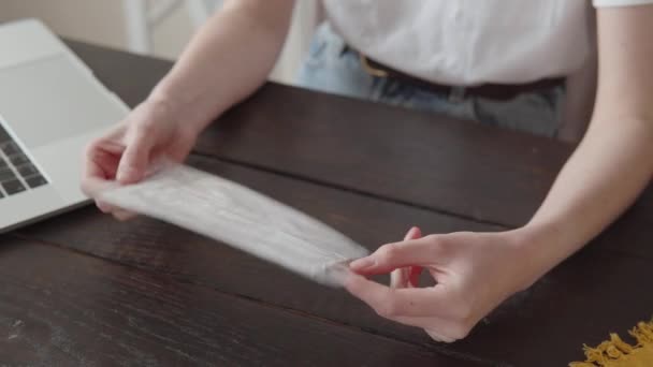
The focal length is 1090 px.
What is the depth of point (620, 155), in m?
0.968
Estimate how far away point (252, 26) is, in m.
1.141
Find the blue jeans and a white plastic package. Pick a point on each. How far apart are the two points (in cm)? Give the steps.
Blue jeans: at (412, 97), depth: about 125.1 cm
White plastic package: at (241, 220), depth: about 89.9 cm
Difference in the image plane: about 21.4 cm
Depth difference = 125.1 - 89.9 = 35.2 cm
Straight-line distance = sqrt(difference in the image plane^2 + depth difference^2) = sqrt(21.4^2 + 35.2^2) = 41.2 cm
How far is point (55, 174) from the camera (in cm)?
98.5
